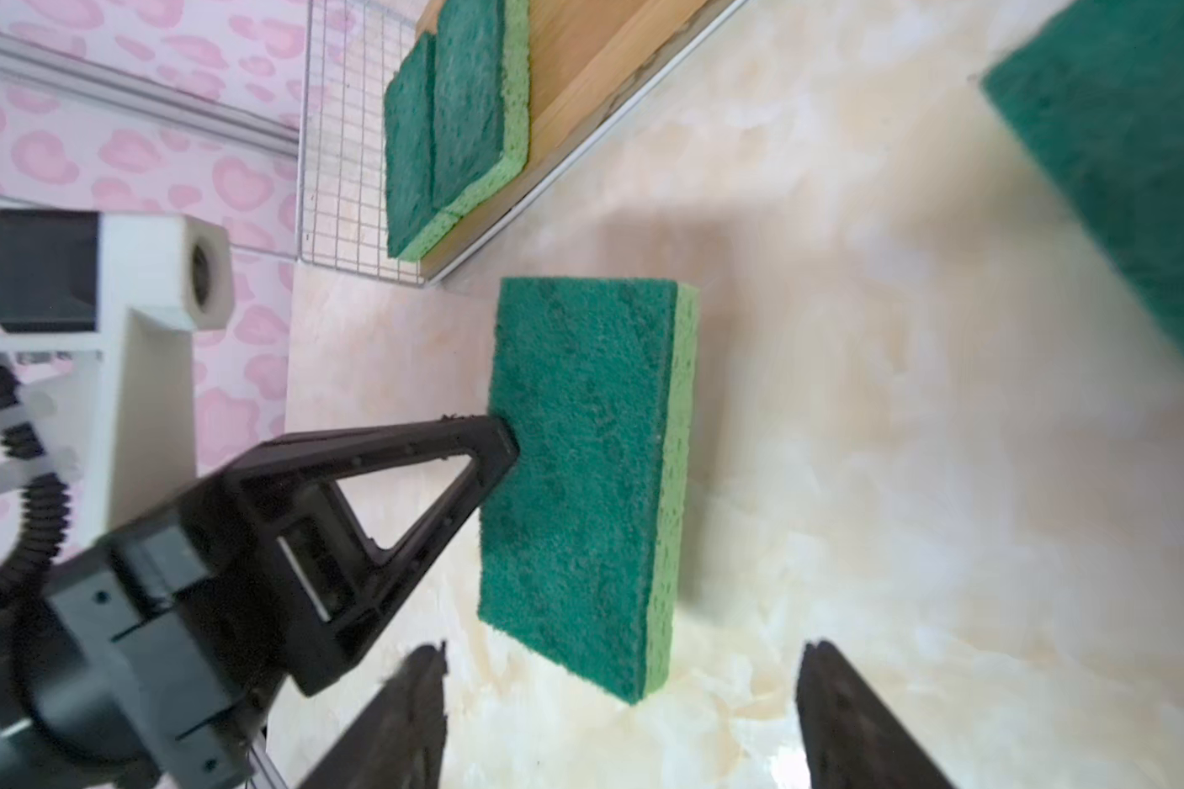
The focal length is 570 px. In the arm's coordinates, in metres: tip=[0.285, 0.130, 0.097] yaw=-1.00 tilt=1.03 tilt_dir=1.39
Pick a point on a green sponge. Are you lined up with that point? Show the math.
Green sponge: at (592, 341)
Where the gripper would land if lowered straight down: (869, 592)
Error right in the image: about -0.055 m
Error up in the image: about 0.065 m
Image right, in the arm's axes = (cos(yaw), sin(yaw)) = (cos(-1.00), sin(-1.00)) = (0.540, -0.841)
Image up, in the arm's axes = (-sin(yaw), cos(yaw)) = (0.841, 0.540)
Move = error right * image right + error up * image up = -0.055 * (0.540, -0.841) + 0.065 * (0.841, 0.540) = (0.025, 0.081) m
Goal = tip + move = (0.285, 0.130) + (0.025, 0.081) = (0.310, 0.211) m
Length of the move = sqrt(0.025^2 + 0.081^2) = 0.085 m
Lined up (within 0.02 m)? 0.085 >= 0.02, so no
